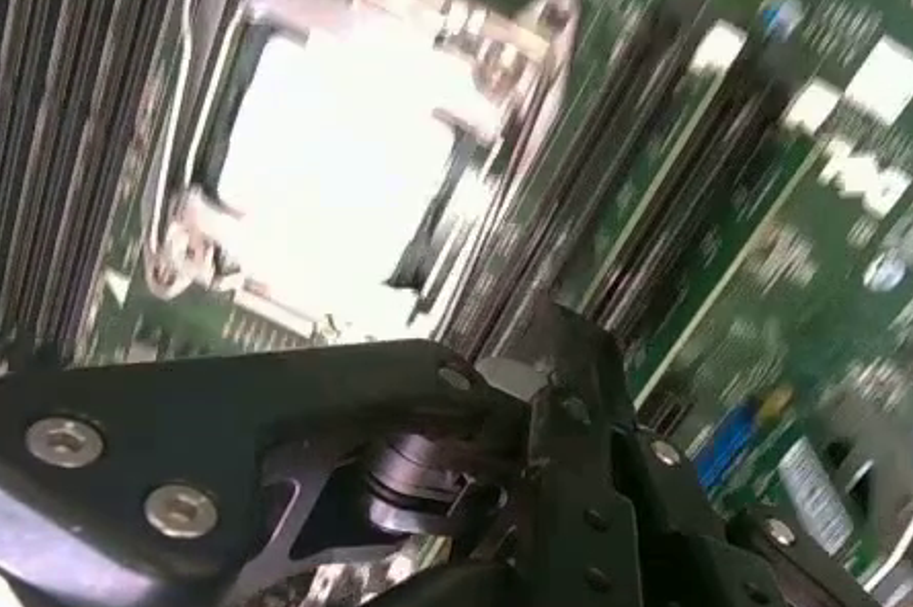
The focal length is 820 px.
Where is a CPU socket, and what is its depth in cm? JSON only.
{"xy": [364, 111], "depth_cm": 16.9}
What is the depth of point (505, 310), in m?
0.19
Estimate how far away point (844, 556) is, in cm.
14.5
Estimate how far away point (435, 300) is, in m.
0.19
